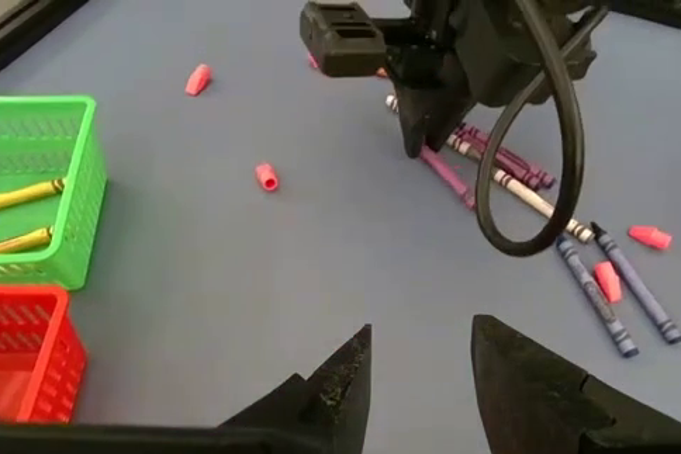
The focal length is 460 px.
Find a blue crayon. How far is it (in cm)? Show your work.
Location: (625, 269)
Edges: (593, 222), (677, 342)
Size in the image = √((677 - 593)² + (342 - 222)²) = 146 px
Physical size ≈ 9.1 cm
Distance from the camera = focal length · physical size / size in the image = 460 · 9.1 / 146 = 28.7 cm
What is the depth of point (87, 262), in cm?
27.2
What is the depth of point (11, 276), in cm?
22.2
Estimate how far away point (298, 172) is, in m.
0.32
